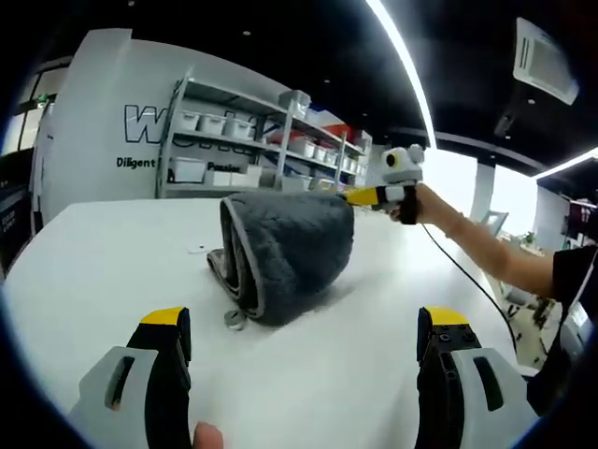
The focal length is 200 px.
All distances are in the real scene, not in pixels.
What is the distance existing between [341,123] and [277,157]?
8.091 feet

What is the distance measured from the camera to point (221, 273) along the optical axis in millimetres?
245

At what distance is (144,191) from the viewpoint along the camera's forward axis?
1771 millimetres

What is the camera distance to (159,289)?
200 millimetres

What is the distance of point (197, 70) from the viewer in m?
1.78

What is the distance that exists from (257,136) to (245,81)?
3.103ft

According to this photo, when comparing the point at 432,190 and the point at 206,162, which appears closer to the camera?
the point at 432,190

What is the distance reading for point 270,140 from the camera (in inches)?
113.63

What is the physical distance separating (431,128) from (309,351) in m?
4.67

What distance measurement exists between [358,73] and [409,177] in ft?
11.10

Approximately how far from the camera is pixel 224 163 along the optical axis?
2580 mm

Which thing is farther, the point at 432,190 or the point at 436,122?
the point at 436,122

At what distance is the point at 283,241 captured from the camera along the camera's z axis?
0.655 feet

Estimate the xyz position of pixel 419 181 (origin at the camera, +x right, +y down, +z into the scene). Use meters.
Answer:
(0.213, -0.078, 0.314)

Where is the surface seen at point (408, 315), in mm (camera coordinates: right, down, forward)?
(157, 135, 241)

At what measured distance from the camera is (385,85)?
2.71m

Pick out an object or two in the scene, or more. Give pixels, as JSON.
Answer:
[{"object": "curved white wall", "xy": [92, 122]}]

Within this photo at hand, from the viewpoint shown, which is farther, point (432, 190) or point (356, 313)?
point (432, 190)
